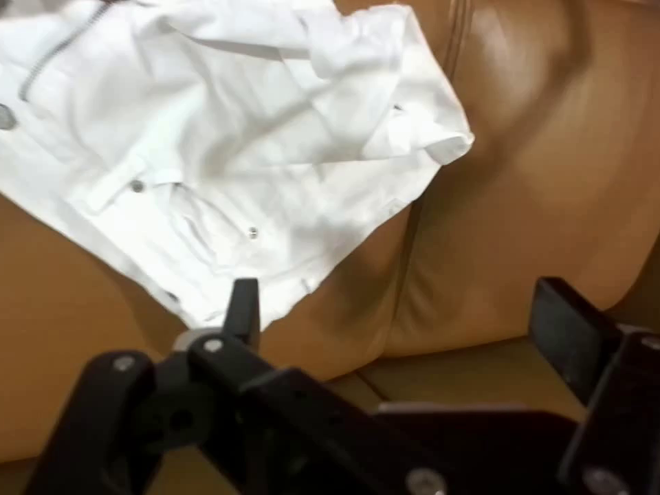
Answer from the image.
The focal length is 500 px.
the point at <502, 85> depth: 50.6 centimeters
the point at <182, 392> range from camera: 10.9 centimeters
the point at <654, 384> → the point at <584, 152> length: 58.0 centimeters
